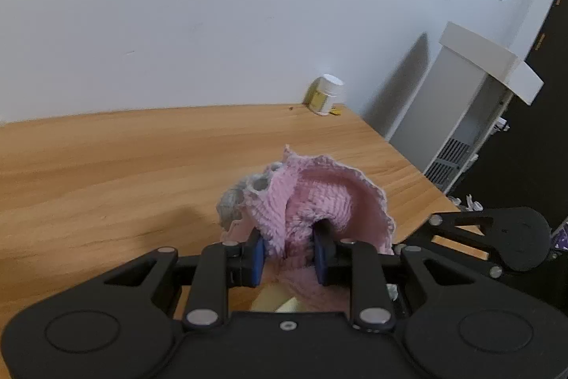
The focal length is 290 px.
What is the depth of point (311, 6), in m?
0.412
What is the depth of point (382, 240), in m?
0.120
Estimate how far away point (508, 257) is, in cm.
12.8
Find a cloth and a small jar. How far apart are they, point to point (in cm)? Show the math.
Cloth: pixel (299, 191), depth ≈ 12.8 cm
Small jar: pixel (330, 86), depth ≈ 51.4 cm
Difference in the image plane ≈ 15.2 cm
Depth difference = 51.4 - 12.8 = 38.6 cm
Straight-line distance = sqrt(difference in the image plane^2 + depth difference^2) = sqrt(15.2^2 + 38.6^2) = 41.5 cm
